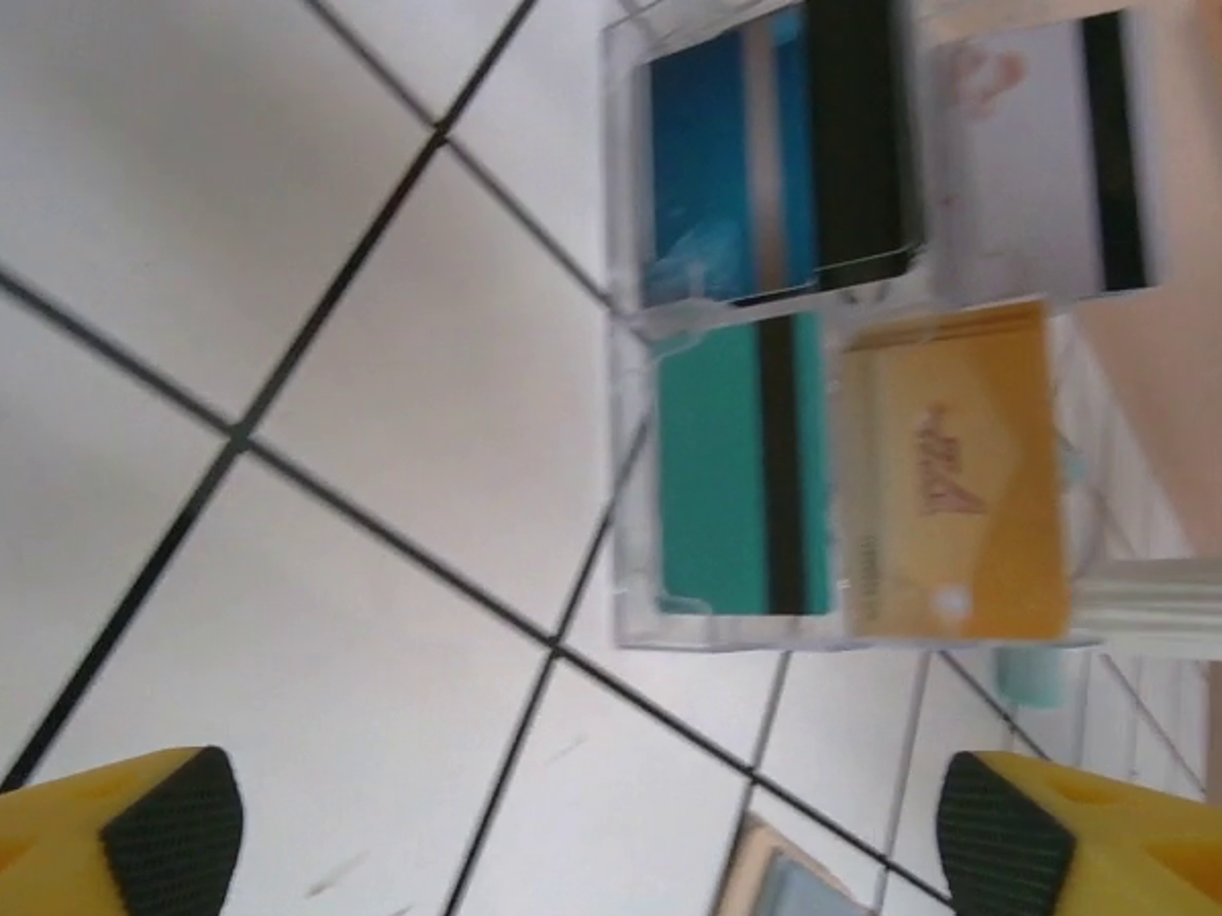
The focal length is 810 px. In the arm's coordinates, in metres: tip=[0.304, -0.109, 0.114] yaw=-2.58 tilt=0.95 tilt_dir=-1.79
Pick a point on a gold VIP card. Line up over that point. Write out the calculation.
Gold VIP card: pixel (945, 396)
Where the gripper would land: (243, 715)
Offset right in the picture ≈ 0.163 m
Offset up in the picture ≈ 0.082 m
Picture right, in the arm's axes = (cos(yaw), sin(yaw)) = (cos(-2.58), sin(-2.58)) = (-0.846, -0.533)
Picture up, in the arm's axes = (-sin(yaw), cos(yaw)) = (0.533, -0.846)
Move = offset right * picture right + offset up * picture up = 0.163 * (-0.846, -0.533) + 0.082 * (0.533, -0.846) = (-0.094, -0.156) m
New position = tip + move = (0.304, -0.109) + (-0.094, -0.156) = (0.210, -0.265) m
Distance to move = sqrt((-0.094)^2 + (-0.156)^2) = 0.182 m
Lined up already (within 0.02 m)? 0.182 >= 0.02, so no
